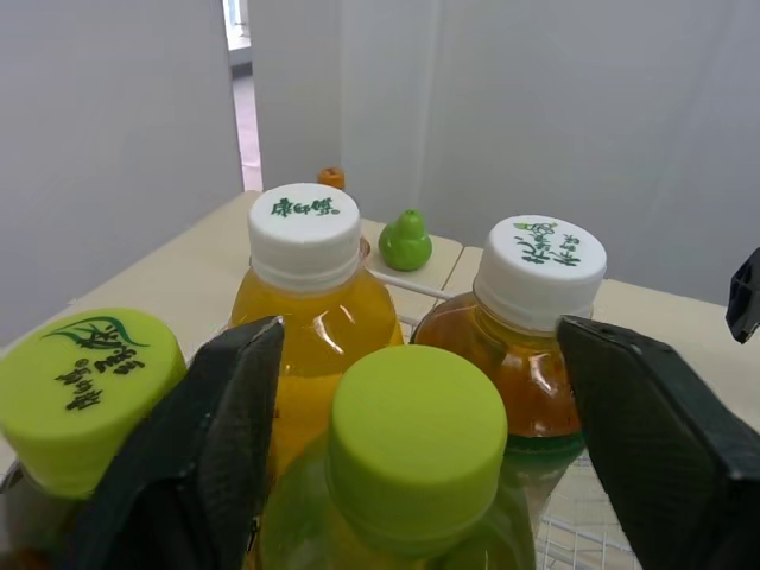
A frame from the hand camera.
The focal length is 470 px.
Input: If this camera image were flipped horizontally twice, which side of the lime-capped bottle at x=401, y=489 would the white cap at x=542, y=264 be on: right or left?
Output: right
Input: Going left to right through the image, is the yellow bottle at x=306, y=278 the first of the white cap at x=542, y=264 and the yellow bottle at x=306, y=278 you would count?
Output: yes
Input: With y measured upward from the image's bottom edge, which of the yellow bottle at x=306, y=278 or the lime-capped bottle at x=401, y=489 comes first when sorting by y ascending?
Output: the lime-capped bottle
